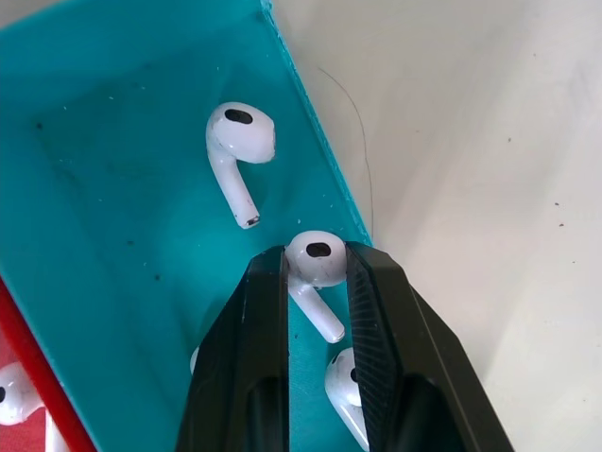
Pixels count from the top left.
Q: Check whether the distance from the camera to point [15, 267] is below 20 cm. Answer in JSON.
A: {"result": true}
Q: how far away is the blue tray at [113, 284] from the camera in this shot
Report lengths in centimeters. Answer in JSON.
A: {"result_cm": 12.4}
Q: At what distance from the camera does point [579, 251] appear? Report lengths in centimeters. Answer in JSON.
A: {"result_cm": 13.5}
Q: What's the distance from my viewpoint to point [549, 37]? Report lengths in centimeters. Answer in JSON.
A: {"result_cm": 12.7}
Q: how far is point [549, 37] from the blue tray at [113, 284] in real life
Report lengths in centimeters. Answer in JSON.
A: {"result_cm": 16.8}
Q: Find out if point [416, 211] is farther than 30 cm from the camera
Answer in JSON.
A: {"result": false}
